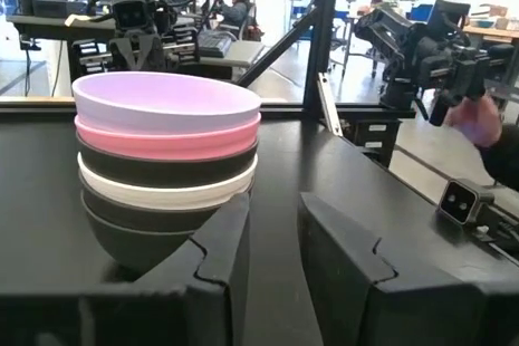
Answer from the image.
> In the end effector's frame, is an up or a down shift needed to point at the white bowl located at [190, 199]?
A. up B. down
B
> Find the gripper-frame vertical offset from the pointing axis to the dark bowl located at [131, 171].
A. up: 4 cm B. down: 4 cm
B
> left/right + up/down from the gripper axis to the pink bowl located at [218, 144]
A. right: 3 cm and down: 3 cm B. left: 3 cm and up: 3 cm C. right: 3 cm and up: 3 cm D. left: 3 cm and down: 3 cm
D
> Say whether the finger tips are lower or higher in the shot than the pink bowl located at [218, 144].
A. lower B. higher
A
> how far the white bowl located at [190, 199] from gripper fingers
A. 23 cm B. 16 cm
B
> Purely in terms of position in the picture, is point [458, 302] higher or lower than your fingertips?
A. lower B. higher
A
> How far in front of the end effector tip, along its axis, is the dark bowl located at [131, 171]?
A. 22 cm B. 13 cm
B
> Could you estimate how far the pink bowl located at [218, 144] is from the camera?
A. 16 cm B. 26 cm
B
